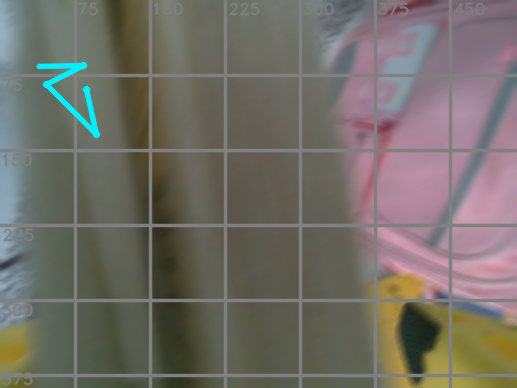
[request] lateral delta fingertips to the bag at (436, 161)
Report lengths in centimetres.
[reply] right: 17.1 cm
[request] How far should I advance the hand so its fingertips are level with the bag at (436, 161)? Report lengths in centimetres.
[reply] 21.9 cm
